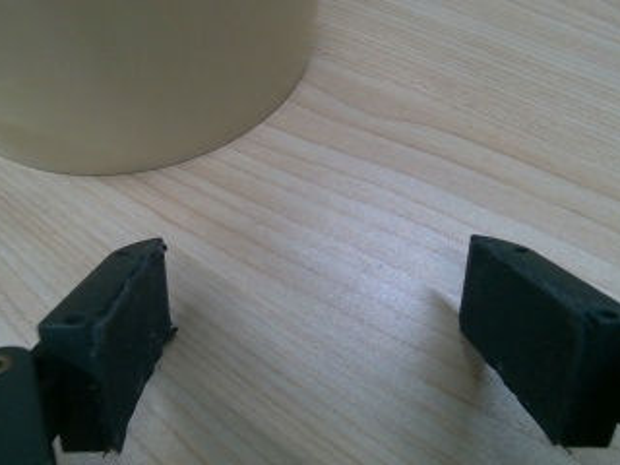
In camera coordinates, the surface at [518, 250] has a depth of 8.5 centimeters.
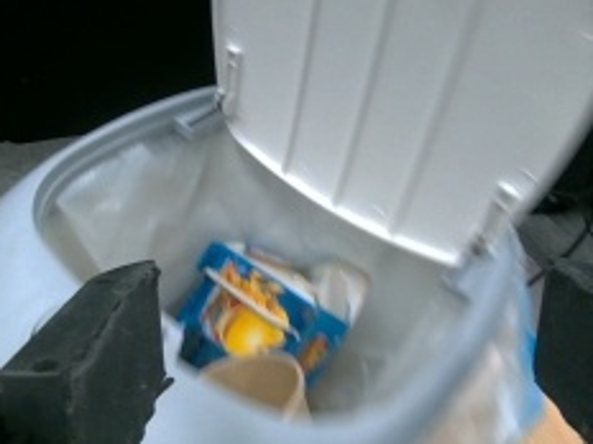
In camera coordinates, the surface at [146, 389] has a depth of 8.8 centimeters.
